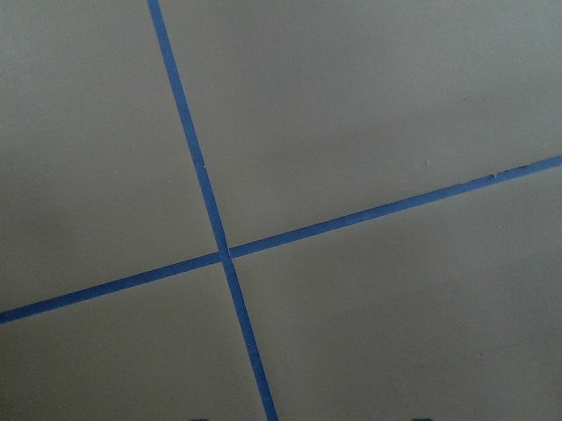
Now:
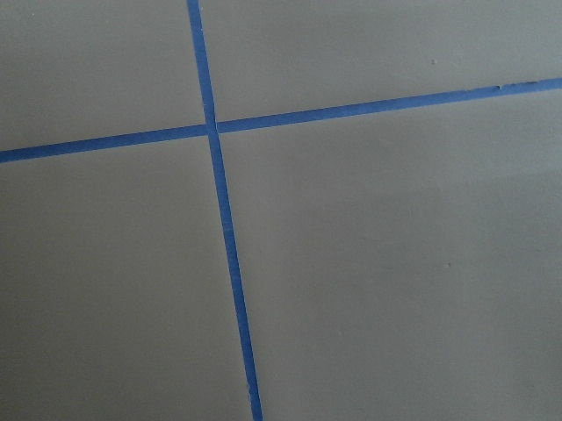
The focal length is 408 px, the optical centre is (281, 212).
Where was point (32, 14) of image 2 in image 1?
[48, 176]
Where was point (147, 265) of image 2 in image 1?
[177, 399]
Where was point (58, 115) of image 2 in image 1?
[78, 264]
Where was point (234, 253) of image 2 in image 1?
[262, 374]
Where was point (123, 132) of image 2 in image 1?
[141, 271]
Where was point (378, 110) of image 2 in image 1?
[381, 215]
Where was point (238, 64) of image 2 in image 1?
[242, 192]
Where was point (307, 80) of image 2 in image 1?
[309, 196]
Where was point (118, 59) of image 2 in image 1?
[131, 204]
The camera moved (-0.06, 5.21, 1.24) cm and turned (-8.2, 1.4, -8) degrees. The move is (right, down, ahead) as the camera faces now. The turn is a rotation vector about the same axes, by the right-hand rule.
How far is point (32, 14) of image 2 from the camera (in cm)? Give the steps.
In image 1: (48, 176)
Lens distortion: small
Without the rotation = (48, 176) rotated by (8.2, -1.4, 8) degrees = (39, 81)
Parallax in y = 81 − 14 = 67 px
Pixels from centre = 81 − 212 = -131 px
Depth = (focal length × move down − pixels from centre × move ahead) ÷ parallax = (408 × 5.21 − (-131) × 1.24) ÷ 67 = (2125.68 − (-162.44)) ÷ 67 = 2288.12 ÷ 67 = 34.2 cm
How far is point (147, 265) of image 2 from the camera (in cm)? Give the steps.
In image 1: (177, 399)
Lens distortion: small
Without the rotation = (177, 399) rotated by (8.2, -1.4, 8) degrees = (152, 318)
Parallax in y = 318 − 265 = 53 px
Pixels from centre = 318 − 212 = 106 px
Depth = (focal length × move down − pixels from centre × move ahead) ÷ parallax = (408 × 5.21 − 106 × 1.24) ÷ 53 = (2125.68 − 131.44) ÷ 53 = 1994.24 ÷ 53 = 37.6 cm
